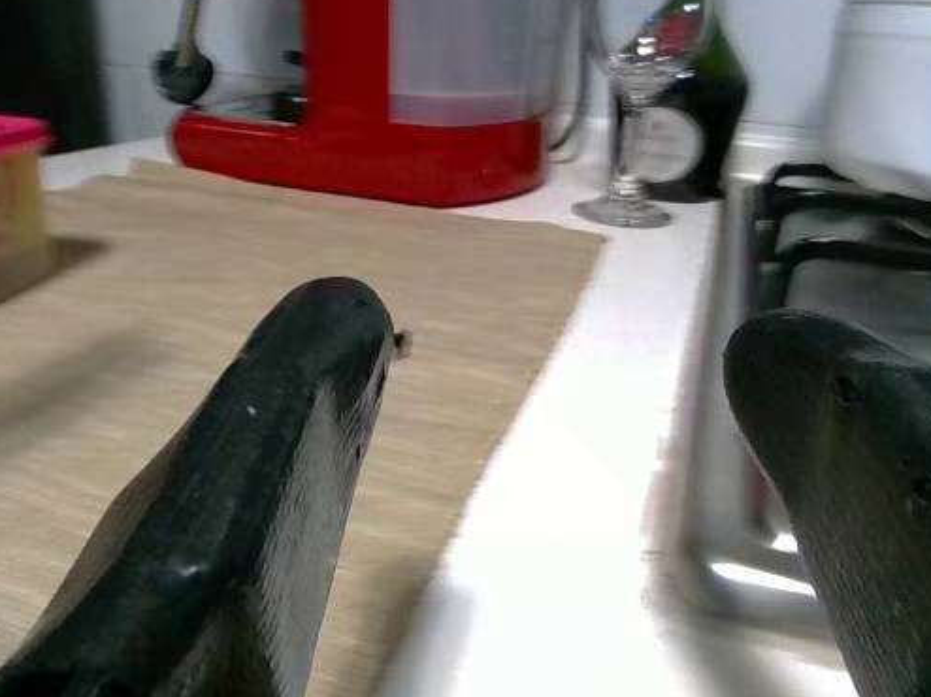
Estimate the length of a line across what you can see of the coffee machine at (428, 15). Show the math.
Actual size ≈ 27.2 cm
Endpoints: (183, 15), (562, 15)
Size in the image = 562 - 183 = 379 px
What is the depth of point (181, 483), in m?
0.061
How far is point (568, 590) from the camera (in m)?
0.172
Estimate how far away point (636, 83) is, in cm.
48.8
